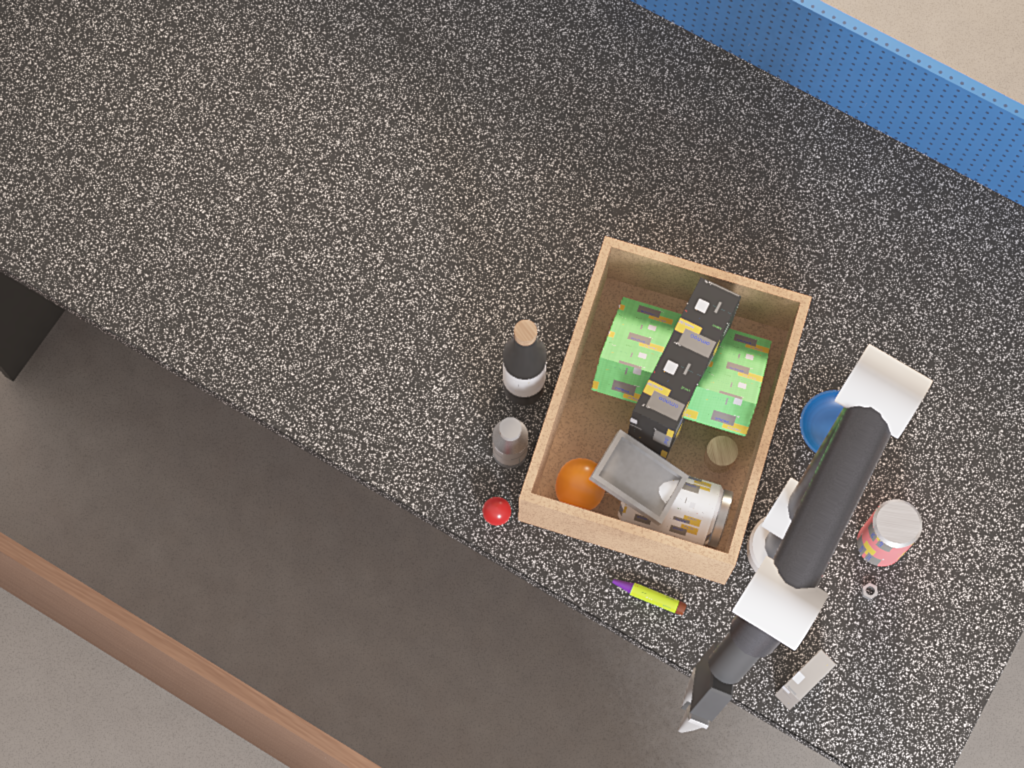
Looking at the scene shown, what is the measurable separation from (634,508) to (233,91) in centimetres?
90.3

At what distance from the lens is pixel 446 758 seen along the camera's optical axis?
3.305m

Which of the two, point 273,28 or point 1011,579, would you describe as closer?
point 1011,579

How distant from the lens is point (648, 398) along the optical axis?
240.6 centimetres

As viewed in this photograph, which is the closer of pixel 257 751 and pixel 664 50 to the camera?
pixel 664 50

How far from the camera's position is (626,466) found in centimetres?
242.9

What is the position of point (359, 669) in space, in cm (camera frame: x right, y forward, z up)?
(-28.6, 335.7, -53.6)

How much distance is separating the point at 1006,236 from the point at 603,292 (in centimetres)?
60.5

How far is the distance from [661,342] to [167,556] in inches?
52.41

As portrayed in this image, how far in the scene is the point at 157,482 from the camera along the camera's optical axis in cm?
346.9

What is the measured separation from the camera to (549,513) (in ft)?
7.937

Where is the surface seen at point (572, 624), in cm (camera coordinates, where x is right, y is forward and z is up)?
(11.4, 338.5, -45.5)

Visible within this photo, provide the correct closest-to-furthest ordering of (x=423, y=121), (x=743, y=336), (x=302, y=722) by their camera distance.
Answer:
(x=302, y=722)
(x=743, y=336)
(x=423, y=121)

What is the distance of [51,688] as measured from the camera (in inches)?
131.63

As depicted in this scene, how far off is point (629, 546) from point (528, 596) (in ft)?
3.205

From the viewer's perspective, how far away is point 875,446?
1973 millimetres

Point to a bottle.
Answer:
(510,443)

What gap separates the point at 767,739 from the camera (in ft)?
10.887
